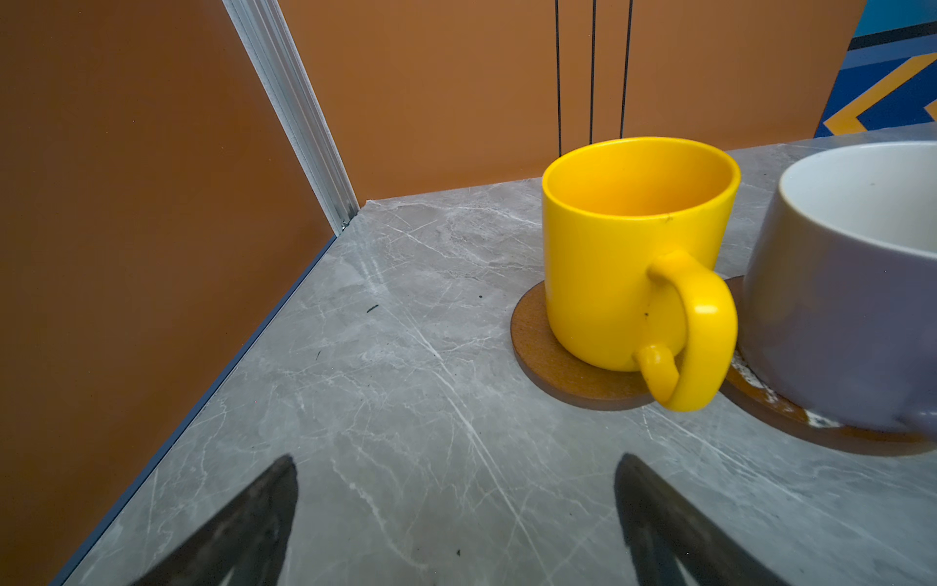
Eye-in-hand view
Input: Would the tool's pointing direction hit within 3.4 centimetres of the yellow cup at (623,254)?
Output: no
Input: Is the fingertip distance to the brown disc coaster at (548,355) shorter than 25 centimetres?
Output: yes
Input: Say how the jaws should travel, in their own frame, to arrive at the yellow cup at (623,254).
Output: 7.0 centimetres right, then 3.8 centimetres up, then 6.4 centimetres forward
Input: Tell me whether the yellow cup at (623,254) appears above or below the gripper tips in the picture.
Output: above
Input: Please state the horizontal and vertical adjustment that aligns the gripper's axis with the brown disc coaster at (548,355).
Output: 6.0 centimetres right, then 4.2 centimetres down
